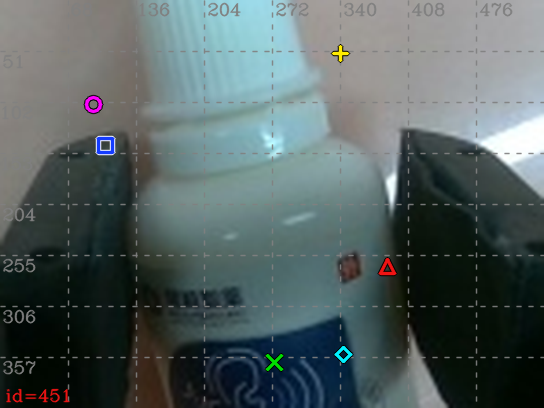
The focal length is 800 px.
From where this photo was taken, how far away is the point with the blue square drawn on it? 3.9 inches
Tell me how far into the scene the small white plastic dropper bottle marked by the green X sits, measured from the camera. 3.4 inches
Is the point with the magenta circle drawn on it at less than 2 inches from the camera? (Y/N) N
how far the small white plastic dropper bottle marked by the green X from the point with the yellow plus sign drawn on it 1.8 inches
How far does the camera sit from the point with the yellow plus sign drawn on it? 4.3 inches
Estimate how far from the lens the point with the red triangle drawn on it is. 3.6 inches
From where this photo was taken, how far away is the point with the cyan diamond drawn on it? 3.4 inches
